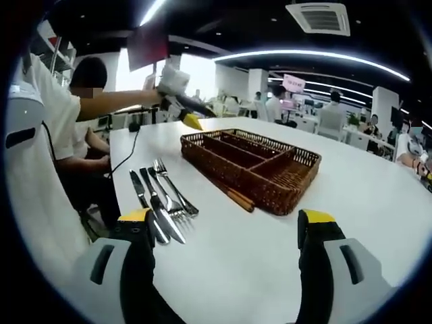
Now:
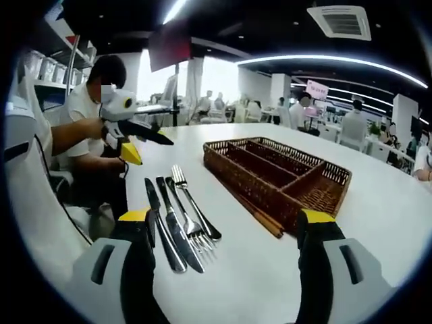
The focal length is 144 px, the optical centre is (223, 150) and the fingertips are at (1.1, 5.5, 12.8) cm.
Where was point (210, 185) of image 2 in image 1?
[189, 172]
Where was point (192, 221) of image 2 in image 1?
[172, 200]
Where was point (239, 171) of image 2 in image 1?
[212, 157]
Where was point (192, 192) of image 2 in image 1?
[172, 178]
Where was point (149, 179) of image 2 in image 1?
[134, 171]
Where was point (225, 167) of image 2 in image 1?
[200, 155]
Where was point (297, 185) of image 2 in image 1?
[266, 167]
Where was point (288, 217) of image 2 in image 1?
[258, 194]
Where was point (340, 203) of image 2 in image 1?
[309, 182]
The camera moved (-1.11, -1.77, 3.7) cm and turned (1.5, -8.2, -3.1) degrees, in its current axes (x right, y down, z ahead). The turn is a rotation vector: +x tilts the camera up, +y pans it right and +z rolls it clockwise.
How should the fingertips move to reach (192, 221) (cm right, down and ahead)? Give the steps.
Same point in image 1: (172, 200)
Lens distortion: too large to triangulate
Estimated depth ≈ 19.3 cm
Right of the camera ≈ -4.6 cm
Down from the camera ≈ 10.6 cm
From the fingertips = (right, down, depth) - fingertips = (-4.6, 10.6, 19.3) - (1.1, 5.5, 12.8) = (-5.7, 5.1, 6.5) cm
Between the fingers? no
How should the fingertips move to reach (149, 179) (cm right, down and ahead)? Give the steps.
Same point in image 1: (134, 171)
Lens distortion: too large to triangulate
Estimated depth ≈ 28.2 cm
Right of the camera ≈ -16.3 cm
Down from the camera ≈ 6.5 cm
From the fingertips = (right, down, depth) - fingertips = (-16.3, 6.5, 28.2) - (1.1, 5.5, 12.8) = (-17.4, 1.0, 15.4) cm
Between the fingers? no
